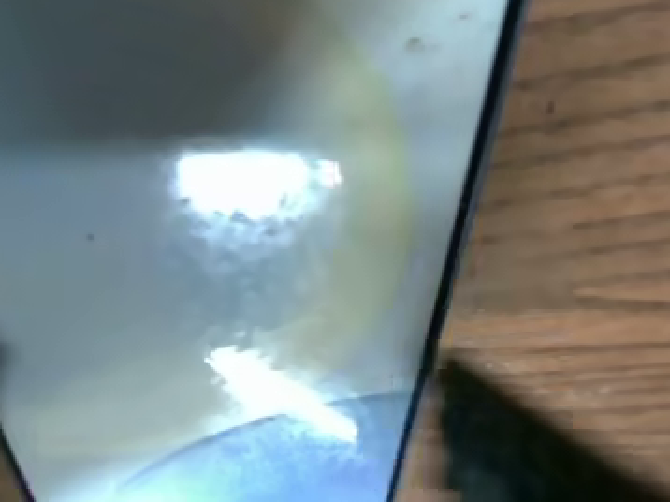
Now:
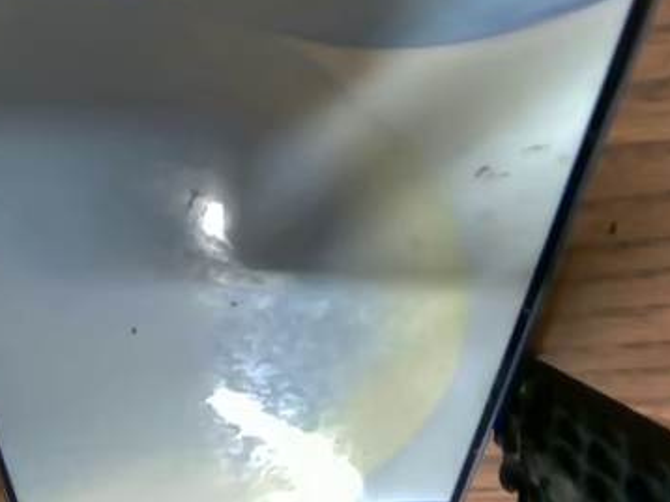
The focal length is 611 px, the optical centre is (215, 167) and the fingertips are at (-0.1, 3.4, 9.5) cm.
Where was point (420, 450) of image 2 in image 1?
[381, 338]
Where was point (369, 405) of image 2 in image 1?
[328, 298]
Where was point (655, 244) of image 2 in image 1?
[592, 121]
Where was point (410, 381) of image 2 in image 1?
[363, 271]
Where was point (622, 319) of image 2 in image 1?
[566, 200]
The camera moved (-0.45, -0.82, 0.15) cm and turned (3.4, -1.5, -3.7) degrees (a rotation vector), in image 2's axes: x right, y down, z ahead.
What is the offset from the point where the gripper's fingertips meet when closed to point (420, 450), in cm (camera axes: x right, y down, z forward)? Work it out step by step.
Match in image 1: (381, 338)
Lens distortion: small
Without the rotation = (381, 338) rotated by (-3.4, 1.5, 3.7) degrees = (389, 390)
Shift in y = 390 - 450 = -60 px
Pixels from centre = 390 - 167 = 223 px
Depth = (focal length · move down - pixels from centre · move ahead) / shift = (611 · (-0.82) - 223 · 0.15) / (-60) = (-501.02 - 33.45) / (-60) = -534.47 / (-60) = 8.9 cm
Right of the camera = (x - centre x) · depth / focal length = (420 - 215) · 8.9 / 611 = 3.0 cm
Down from the camera = (y - centre y) · depth / focal length = (450 - 167) · 8.9 / 611 = 4.1 cm
Offset = (right, down, depth) - fingertips = (3.0, 4.1, 8.9) - (-0.1, 3.4, 9.5) = (3.1, 0.7, -0.6) cm
Would closing now pinch that exact spot? maybe
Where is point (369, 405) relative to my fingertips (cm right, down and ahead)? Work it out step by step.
Match in image 1: (328, 298)
Lens distortion: small
Without the rotation = (328, 298) rotated by (-3.4, 1.5, 3.7) degrees = (336, 345)
Shift in y = 345 - 405 = -60 px
Pixels from centre = 345 - 167 = 178 px
Depth = (focal length · move down - pixels from centre · move ahead) / shift = (611 · (-0.82) - 178 · 0.15) / (-60) = (-501.02 - 26.7) / (-60) = -527.72 / (-60) = 8.8 cm
Right of the camera = (x - centre x) · depth / focal length = (369 - 215) · 8.8 / 611 = 2.2 cm
Down from the camera = (y - centre y) · depth / focal length = (405 - 167) · 8.8 / 611 = 3.4 cm
Offset = (right, down, depth) - fingertips = (2.2, 3.4, 8.8) - (-0.1, 3.4, 9.5) = (2.3, 0.0, -0.7) cm
Would closing now pinch that exact spot? maybe
